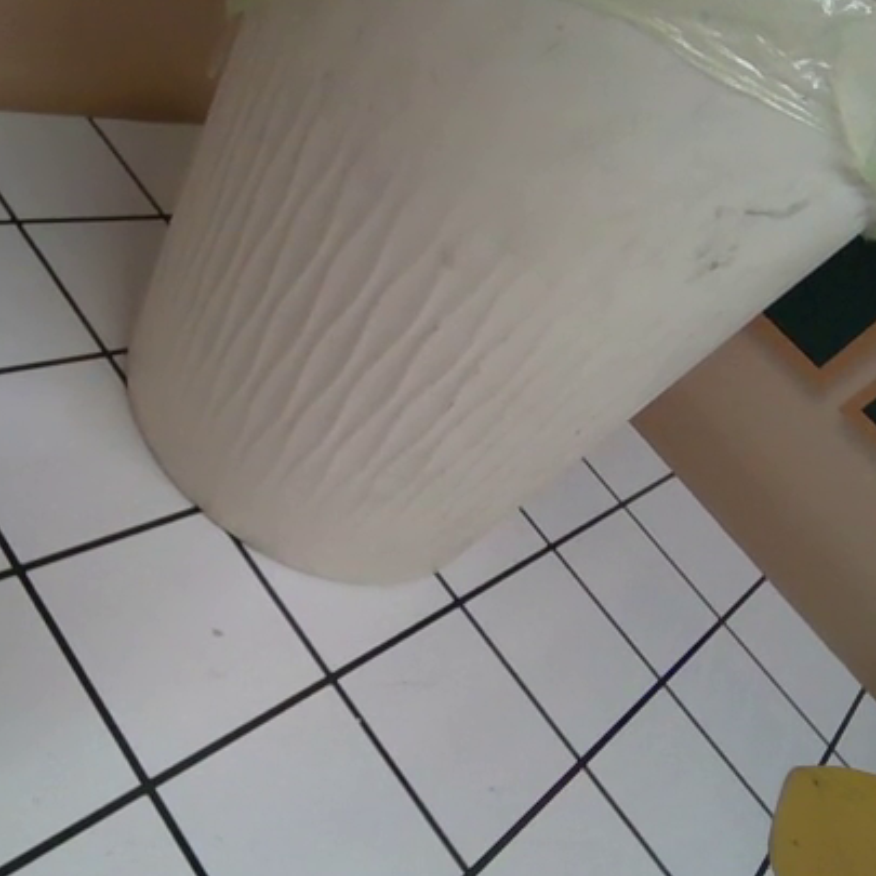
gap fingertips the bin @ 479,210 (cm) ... 21.2
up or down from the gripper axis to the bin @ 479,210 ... up
